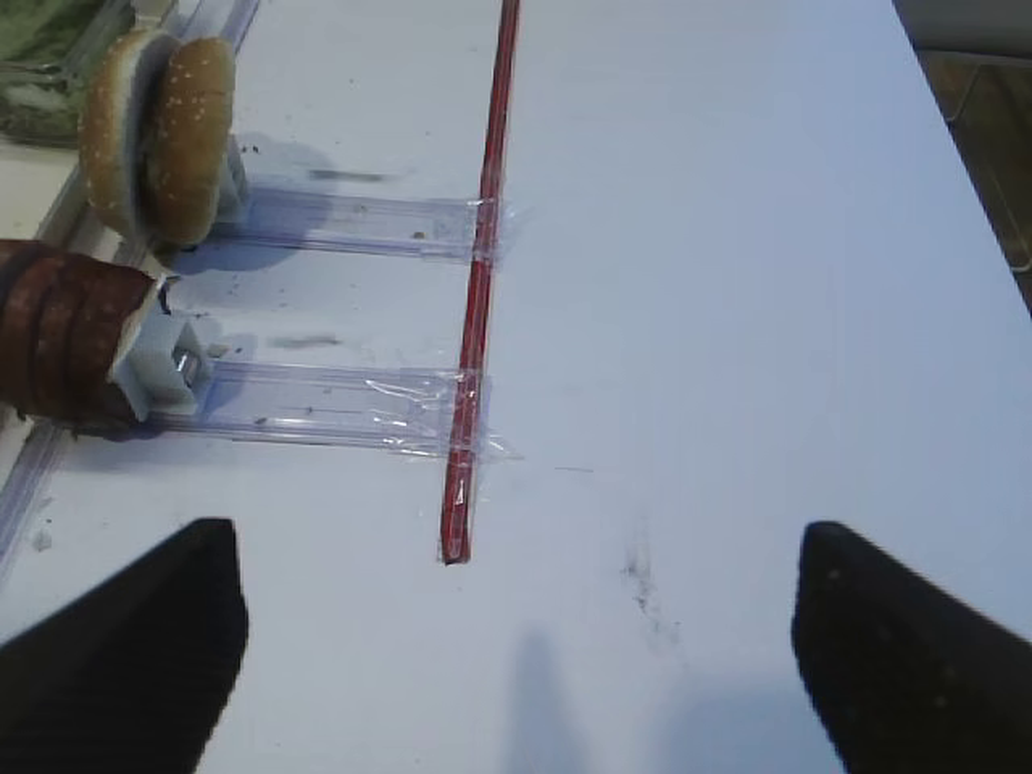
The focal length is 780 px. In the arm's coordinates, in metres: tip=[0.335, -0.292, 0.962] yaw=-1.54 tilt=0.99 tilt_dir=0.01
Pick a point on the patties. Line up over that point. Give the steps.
Patties: at (65, 332)
Spot straight below the gripper: (502, 762)
Offset right in the image ≈ -0.155 m
Offset up in the image ≈ 0.128 m
Image right, in the arm's axes = (cos(yaw), sin(yaw)) = (cos(-1.54), sin(-1.54)) = (0.031, -1.000)
Image up, in the arm's axes = (-sin(yaw), cos(yaw)) = (1.000, 0.031)
Move = offset right × image right + offset up × image up = -0.155 × (0.031, -1.000) + 0.128 × (1.000, 0.031) = (0.123, 0.159) m
Goal = tip + move = (0.335, -0.292) + (0.123, 0.159) = (0.458, -0.133) m
Distance to move = √(0.123² + 0.159²) = 0.201 m
Lined up before moving (within 0.02 m)? 0.201 ≥ 0.02, so no
